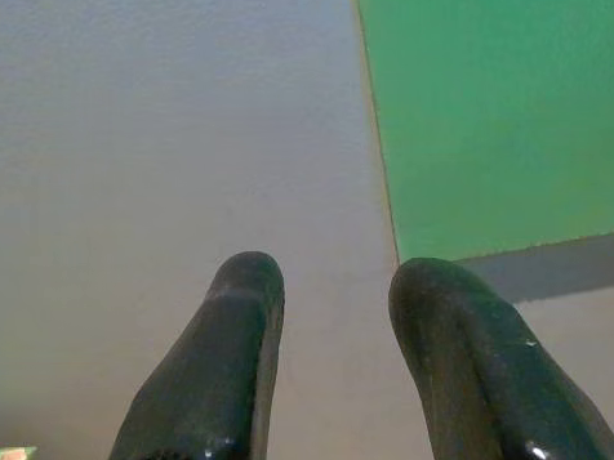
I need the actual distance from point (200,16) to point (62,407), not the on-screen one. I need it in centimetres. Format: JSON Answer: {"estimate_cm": 38.5}
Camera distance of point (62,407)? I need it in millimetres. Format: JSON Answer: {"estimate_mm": 486}
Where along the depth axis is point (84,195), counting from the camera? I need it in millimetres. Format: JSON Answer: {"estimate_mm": 357}
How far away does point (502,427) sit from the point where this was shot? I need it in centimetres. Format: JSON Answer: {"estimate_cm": 5.8}
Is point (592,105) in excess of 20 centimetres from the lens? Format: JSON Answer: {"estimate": true}
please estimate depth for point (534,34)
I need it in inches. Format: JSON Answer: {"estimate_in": 11.5}
